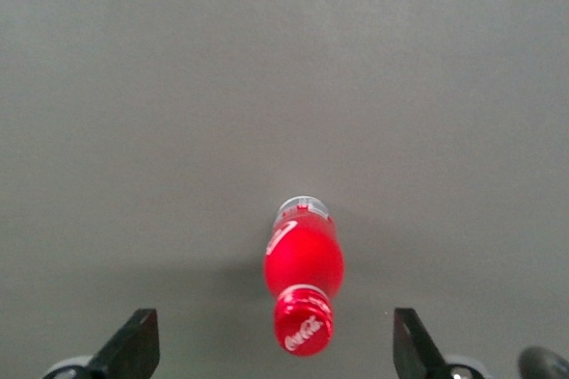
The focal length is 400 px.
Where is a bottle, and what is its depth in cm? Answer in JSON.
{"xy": [304, 266], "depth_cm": 21.3}
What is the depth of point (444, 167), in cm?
35.7
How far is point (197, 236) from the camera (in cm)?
36.4
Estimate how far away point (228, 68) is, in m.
0.344
